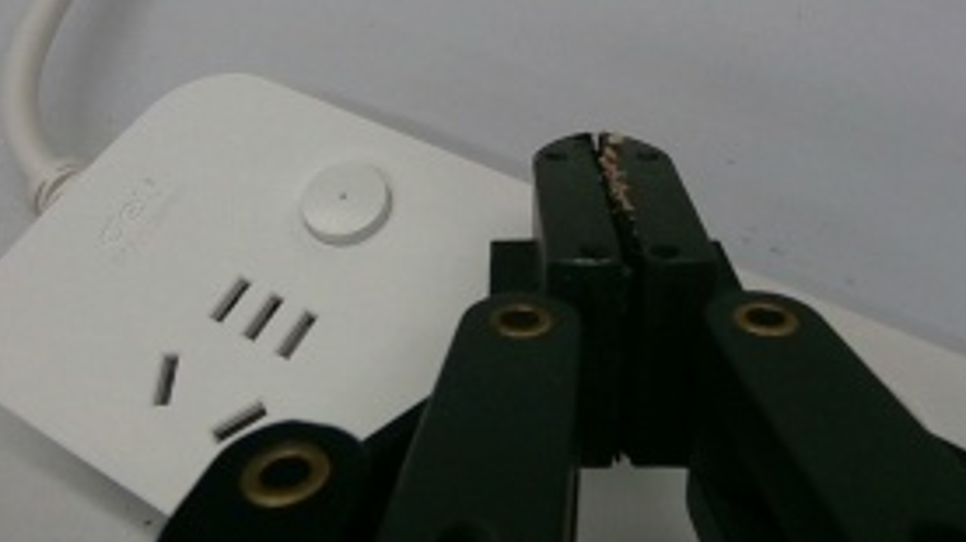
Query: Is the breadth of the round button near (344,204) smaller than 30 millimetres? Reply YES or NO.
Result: YES.
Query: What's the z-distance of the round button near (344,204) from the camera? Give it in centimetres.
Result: Roughly 11.8 centimetres.
